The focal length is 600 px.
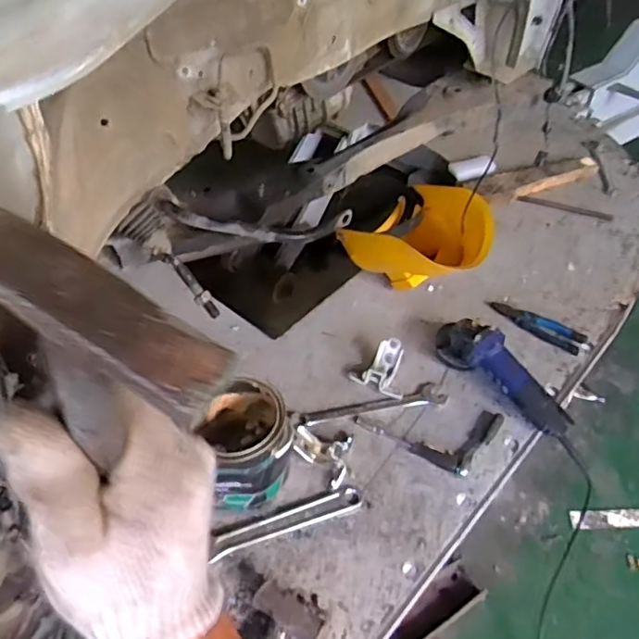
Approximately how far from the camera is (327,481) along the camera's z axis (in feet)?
3.302

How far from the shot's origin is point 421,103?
44.65 inches

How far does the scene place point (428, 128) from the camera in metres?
1.107

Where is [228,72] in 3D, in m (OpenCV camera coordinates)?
(-0.108, -0.292, 0.705)

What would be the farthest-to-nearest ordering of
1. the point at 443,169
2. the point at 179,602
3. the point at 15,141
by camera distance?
the point at 443,169 > the point at 15,141 > the point at 179,602

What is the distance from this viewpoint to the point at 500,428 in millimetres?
1085

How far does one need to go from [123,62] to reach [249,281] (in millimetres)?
1322

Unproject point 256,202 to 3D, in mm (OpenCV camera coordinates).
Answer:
(-108, -202, 1026)

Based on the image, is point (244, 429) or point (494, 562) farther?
point (494, 562)

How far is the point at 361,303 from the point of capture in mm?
1324

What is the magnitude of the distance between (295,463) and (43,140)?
0.776 metres

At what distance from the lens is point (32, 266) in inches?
6.24

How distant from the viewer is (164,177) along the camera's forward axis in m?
0.746

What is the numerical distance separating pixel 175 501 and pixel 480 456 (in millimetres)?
881

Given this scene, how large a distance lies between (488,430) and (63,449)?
952 millimetres

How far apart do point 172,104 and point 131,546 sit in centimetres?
57.2

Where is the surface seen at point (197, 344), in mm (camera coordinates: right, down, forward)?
(-32, 7, 159)

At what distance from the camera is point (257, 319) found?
1908 millimetres

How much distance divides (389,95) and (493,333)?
1.082m

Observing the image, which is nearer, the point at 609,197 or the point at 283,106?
the point at 283,106

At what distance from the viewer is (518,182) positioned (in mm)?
1603

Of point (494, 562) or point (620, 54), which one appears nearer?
point (494, 562)

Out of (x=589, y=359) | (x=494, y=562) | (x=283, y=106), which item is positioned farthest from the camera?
(x=494, y=562)
